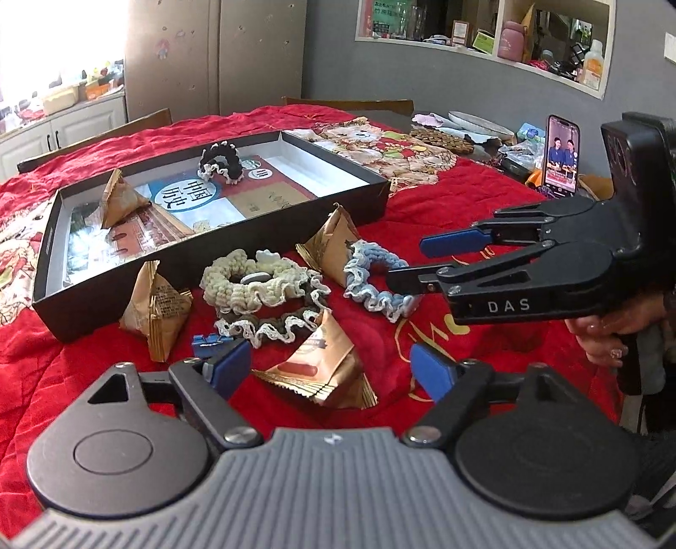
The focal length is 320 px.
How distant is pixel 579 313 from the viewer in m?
0.109

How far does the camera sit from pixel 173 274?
0.196 metres

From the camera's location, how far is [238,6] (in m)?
1.030

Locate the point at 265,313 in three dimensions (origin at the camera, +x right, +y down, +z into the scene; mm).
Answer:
(-42, 28, 189)

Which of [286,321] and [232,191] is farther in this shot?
[232,191]

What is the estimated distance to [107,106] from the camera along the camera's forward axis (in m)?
1.191

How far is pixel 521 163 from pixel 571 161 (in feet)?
0.582

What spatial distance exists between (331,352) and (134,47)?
58.94 inches

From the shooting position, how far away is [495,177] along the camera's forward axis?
458 mm

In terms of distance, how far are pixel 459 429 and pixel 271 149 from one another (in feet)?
1.406

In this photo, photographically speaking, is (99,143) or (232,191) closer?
(232,191)

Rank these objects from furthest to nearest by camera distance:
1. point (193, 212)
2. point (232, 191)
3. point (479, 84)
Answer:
point (479, 84) > point (232, 191) > point (193, 212)

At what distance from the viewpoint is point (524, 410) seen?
0.202 ft

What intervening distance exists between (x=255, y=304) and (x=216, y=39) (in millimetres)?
1492

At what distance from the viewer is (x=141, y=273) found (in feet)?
0.542

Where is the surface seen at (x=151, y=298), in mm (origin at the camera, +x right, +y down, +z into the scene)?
(-107, 17, 162)

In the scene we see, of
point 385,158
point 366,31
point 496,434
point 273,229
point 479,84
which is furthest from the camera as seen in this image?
point 366,31

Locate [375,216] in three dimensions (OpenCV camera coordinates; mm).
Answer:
(40, -51, 306)

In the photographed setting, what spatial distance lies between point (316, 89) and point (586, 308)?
1.714m

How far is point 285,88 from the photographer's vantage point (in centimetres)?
144.8

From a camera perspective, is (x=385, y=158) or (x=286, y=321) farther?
(x=385, y=158)

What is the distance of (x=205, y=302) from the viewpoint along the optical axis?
205 mm

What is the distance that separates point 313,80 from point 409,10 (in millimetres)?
672
